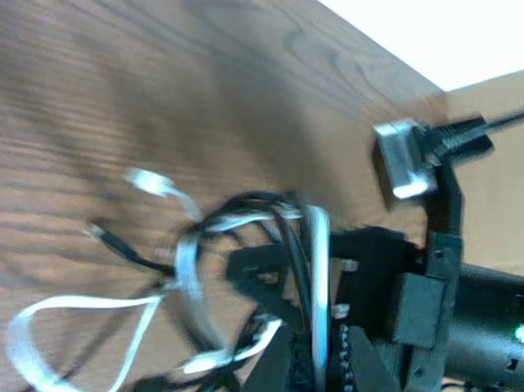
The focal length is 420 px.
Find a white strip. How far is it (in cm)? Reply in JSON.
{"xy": [47, 382], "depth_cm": 25.6}
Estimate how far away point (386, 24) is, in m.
0.66
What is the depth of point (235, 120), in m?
0.42
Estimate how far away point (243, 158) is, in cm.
41.9
